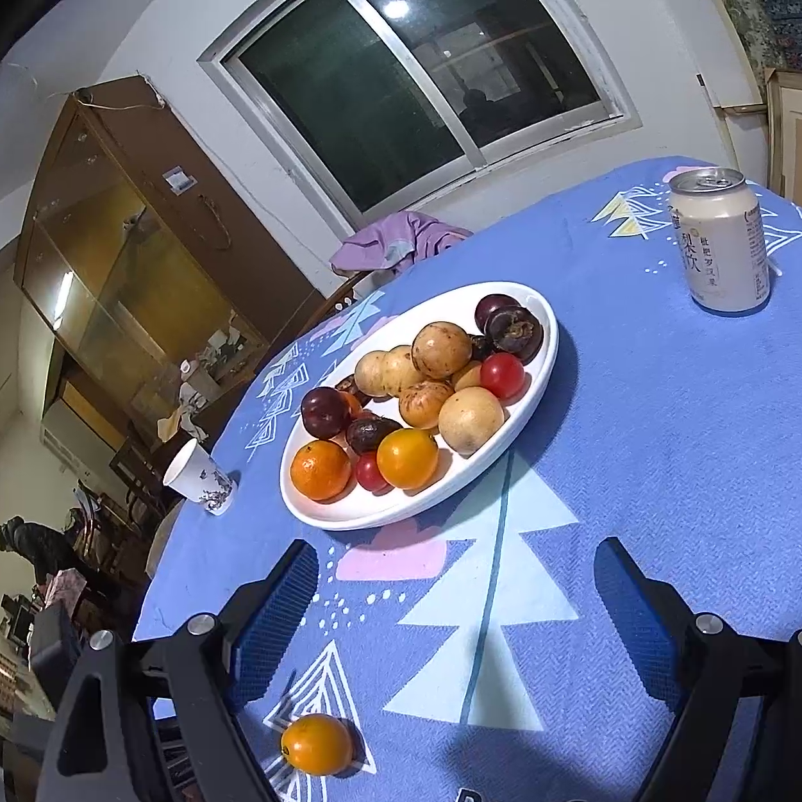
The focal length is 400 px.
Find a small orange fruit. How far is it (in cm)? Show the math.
Location: (321, 467)
Edges: (307, 497), (334, 442)
Span in the image = √((334 − 307)² + (497 − 442)²) = 61 px
True span ≈ 4.6 cm
Depth = focal length × true span / span in the image = 400 × 4.6 / 61 = 30.2 cm
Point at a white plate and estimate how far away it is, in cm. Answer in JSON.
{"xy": [456, 308], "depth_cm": 36.4}
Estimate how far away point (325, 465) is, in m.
0.276
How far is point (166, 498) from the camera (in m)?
1.669
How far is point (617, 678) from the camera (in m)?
0.129
